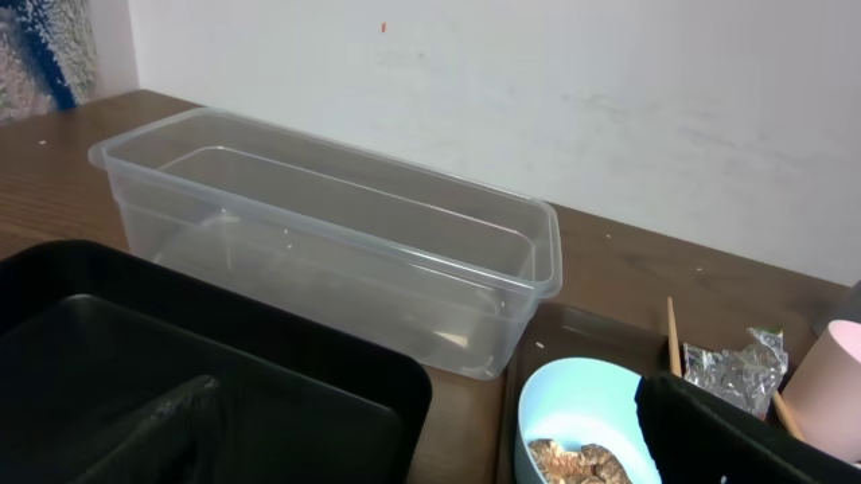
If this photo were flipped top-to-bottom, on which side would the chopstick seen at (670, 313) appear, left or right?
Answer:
right
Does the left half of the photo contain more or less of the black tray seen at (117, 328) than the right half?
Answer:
more
